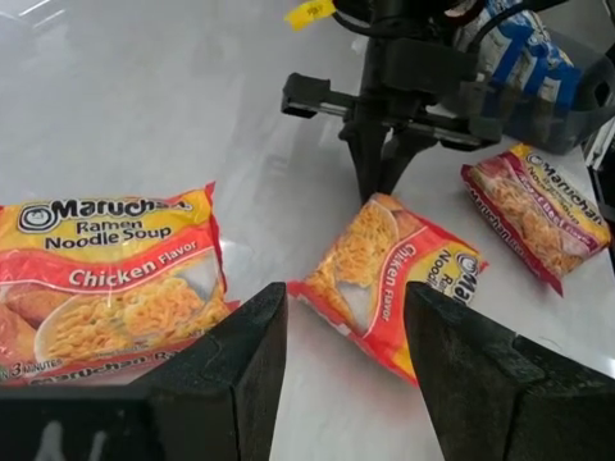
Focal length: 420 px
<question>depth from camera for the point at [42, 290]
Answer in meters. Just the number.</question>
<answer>0.219</answer>
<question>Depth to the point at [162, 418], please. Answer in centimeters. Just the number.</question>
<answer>3.7</answer>
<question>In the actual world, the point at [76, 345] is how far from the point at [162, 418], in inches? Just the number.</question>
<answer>7.9</answer>
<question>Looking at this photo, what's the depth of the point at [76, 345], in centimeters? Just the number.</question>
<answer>20.6</answer>
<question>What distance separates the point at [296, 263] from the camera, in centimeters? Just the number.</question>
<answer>31.0</answer>
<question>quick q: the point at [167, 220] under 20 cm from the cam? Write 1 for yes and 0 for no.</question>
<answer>0</answer>
